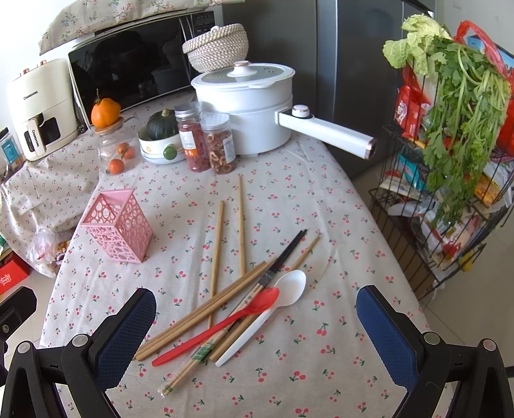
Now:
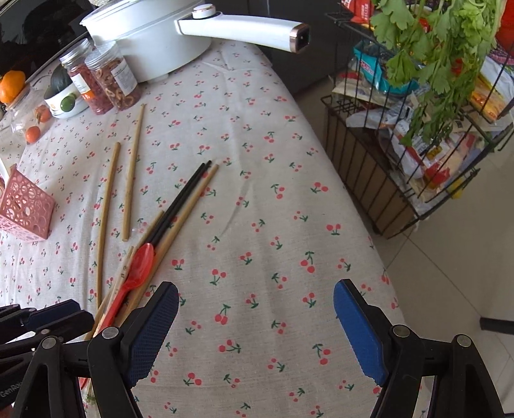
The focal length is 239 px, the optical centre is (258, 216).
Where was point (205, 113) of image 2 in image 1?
[296, 194]
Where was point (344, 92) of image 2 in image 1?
[388, 188]
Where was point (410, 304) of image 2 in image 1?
hidden
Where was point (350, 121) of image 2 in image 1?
[391, 210]
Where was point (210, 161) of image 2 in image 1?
[306, 230]
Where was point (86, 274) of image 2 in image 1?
[195, 298]
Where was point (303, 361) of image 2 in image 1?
[375, 358]
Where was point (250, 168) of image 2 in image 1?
[335, 238]
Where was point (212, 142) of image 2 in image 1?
[305, 217]
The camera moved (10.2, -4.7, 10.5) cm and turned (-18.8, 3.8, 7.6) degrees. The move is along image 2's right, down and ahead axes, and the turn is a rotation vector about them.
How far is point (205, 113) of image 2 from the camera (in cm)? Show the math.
Same point in image 1: (296, 194)
Lens distortion: too large to triangulate
Depth by eye ~ 30.5 cm
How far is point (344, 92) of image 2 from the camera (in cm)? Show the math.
Same point in image 1: (388, 188)
Lens distortion: too large to triangulate
Depth by eye ~ 36.1 cm
